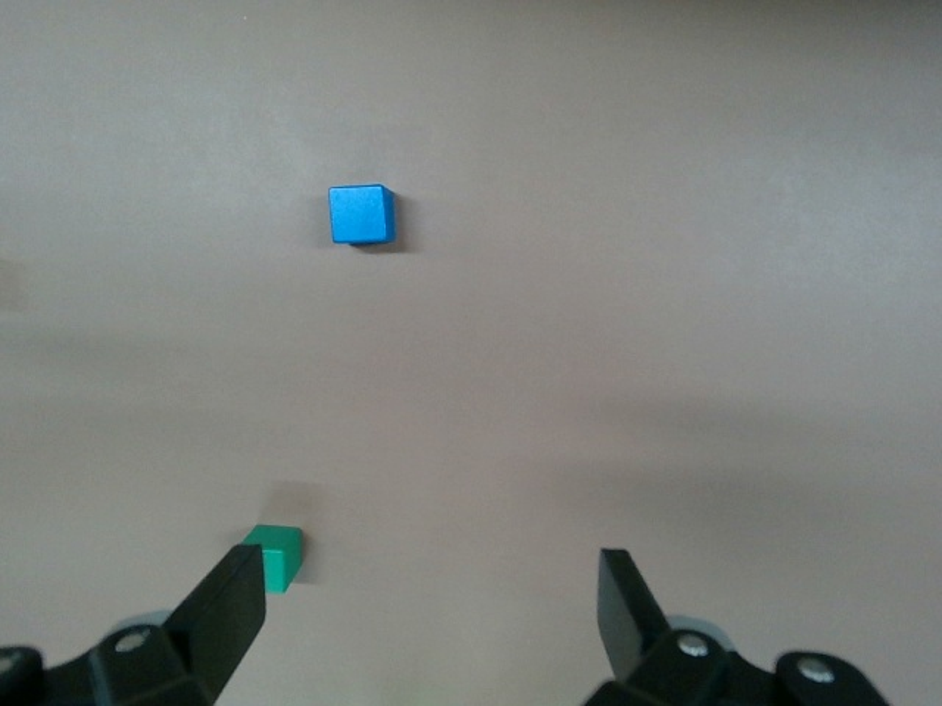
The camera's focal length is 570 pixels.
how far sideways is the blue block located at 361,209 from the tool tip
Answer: left: 3.4 inches
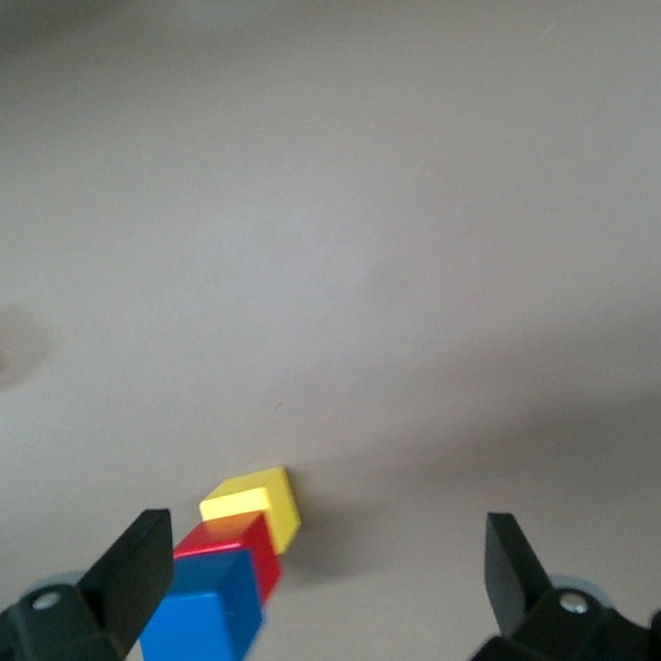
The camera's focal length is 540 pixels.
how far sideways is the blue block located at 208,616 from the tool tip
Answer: left: 2.8 inches
